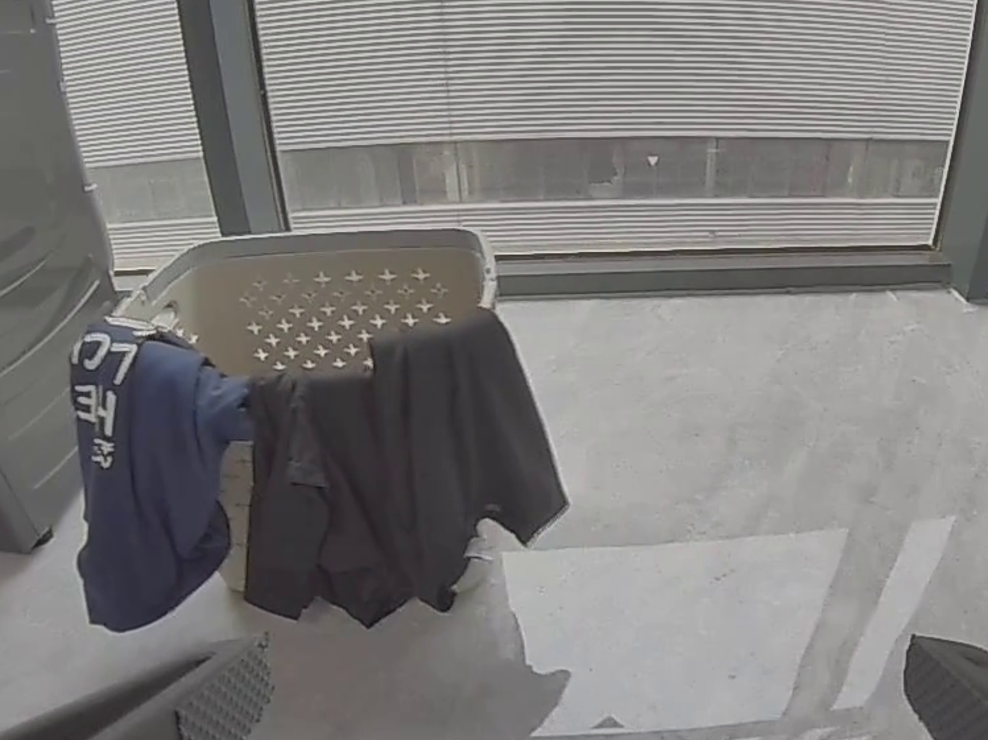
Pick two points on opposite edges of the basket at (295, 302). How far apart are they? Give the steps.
True size ≈ 41.4 cm
Endpoints: (119, 309), (494, 296)
Size in the image = sqrt((494 - 119)^2 + (309 - 296)^2) = 375 px
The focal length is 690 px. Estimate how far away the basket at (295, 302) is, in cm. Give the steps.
Distance = focal length * true size / size in the image = 690 * 41.4 / 375 = 76.2 cm
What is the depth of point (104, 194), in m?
1.302
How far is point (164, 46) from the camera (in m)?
1.167
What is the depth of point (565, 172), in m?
1.365
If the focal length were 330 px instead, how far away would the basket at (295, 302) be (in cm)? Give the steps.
Distance = focal length * true size / size in the image = 330 * 41.4 / 375 = 36.4 cm
